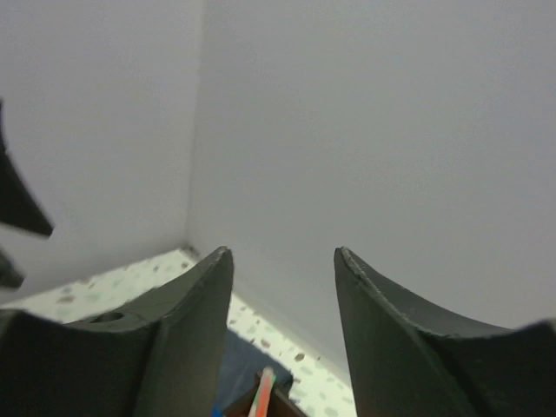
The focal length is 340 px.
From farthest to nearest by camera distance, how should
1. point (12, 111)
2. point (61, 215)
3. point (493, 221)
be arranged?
point (61, 215)
point (12, 111)
point (493, 221)

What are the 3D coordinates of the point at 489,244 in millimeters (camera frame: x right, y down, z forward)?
(234, 35, 387)

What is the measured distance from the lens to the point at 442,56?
1.254 feet

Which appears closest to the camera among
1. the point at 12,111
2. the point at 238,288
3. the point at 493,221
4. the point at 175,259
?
the point at 493,221

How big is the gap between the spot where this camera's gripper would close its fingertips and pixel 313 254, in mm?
425

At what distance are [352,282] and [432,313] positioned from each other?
0.038m

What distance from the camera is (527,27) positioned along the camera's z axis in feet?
1.079

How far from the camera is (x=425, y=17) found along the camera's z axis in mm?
388

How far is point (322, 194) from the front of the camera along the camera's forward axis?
20.91 inches

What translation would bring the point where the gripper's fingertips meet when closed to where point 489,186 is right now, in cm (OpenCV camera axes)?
(22.8, -4.8, 22.6)

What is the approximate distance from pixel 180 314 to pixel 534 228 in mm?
398

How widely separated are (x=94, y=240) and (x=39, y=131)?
224 millimetres

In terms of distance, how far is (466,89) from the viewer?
37.2 cm

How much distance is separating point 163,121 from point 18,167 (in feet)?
0.828

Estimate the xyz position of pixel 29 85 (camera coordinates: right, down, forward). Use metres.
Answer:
(-0.373, -0.188, 0.494)

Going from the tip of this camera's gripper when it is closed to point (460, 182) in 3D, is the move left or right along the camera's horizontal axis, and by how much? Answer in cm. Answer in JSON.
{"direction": "right", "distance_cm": 20.5}

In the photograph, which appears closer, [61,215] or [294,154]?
[294,154]

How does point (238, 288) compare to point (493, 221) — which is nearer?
point (493, 221)

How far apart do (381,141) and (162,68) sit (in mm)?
431

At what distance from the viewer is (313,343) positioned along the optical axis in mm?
601

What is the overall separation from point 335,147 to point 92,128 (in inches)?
16.32

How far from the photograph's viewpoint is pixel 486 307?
402mm

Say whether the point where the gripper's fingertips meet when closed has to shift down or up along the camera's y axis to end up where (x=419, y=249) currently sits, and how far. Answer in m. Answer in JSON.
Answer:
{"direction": "down", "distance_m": 0.029}

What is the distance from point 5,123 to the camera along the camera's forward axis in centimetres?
49.2

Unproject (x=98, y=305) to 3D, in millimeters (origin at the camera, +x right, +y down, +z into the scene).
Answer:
(-322, 159, 586)

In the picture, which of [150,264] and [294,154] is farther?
[150,264]

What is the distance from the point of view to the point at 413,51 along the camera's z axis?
0.401 m
